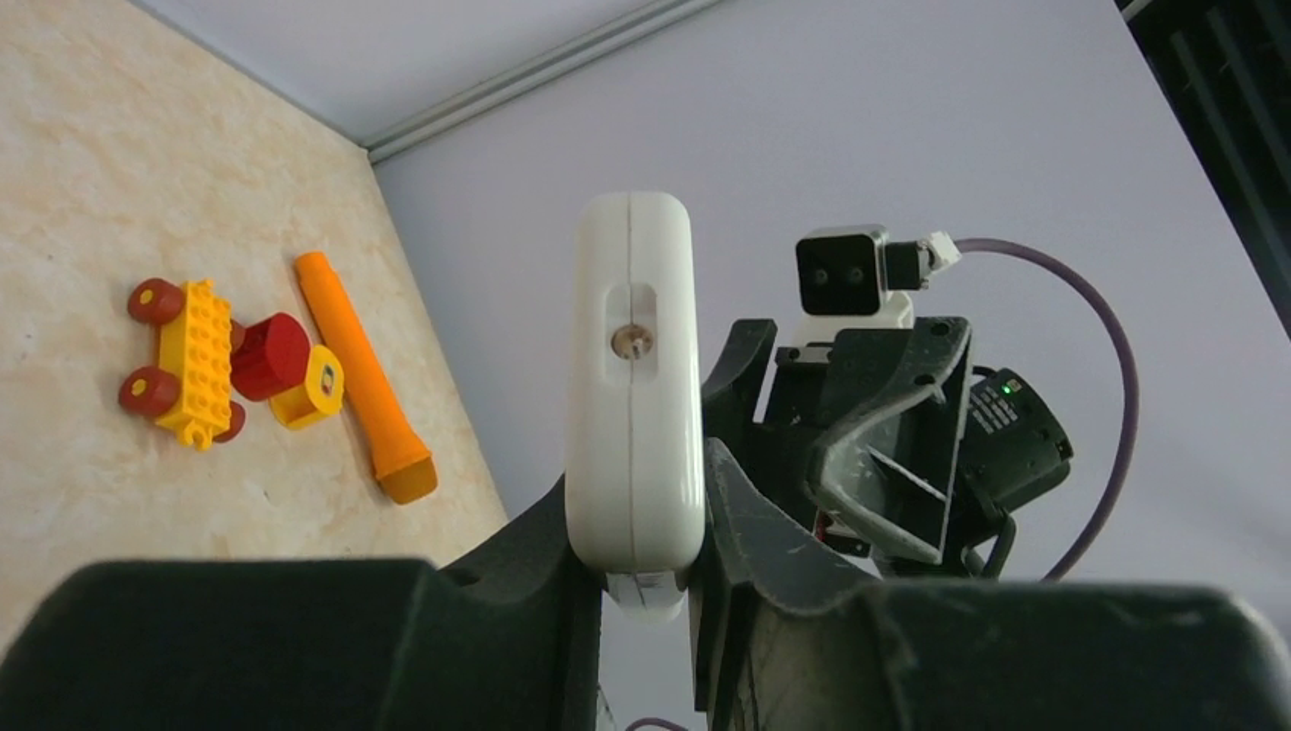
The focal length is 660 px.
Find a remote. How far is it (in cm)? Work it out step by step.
Location: (632, 381)
Opposite edges: (570, 405), (701, 405)
Span in pixels = 701 - 570 = 131 px
Real span ≈ 1.7 cm
Depth = focal length × real span / span in pixels = 660 × 1.7 / 131 = 8.6 cm
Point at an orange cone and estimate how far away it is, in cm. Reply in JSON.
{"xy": [366, 381], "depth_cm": 56.3}
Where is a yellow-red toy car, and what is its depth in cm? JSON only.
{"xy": [191, 358], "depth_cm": 38.4}
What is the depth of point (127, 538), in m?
0.333
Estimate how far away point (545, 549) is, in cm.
8.8
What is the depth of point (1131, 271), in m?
0.777
